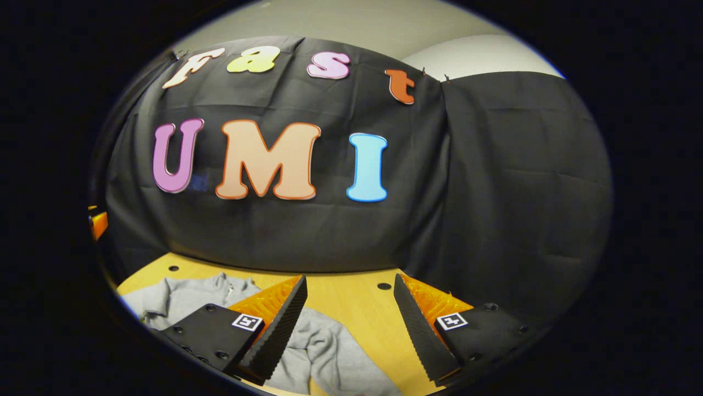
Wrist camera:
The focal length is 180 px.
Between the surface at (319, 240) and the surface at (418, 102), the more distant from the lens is the surface at (418, 102).
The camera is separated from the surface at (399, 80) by seventy-six centimetres.
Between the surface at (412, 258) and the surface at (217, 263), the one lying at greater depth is the surface at (412, 258).
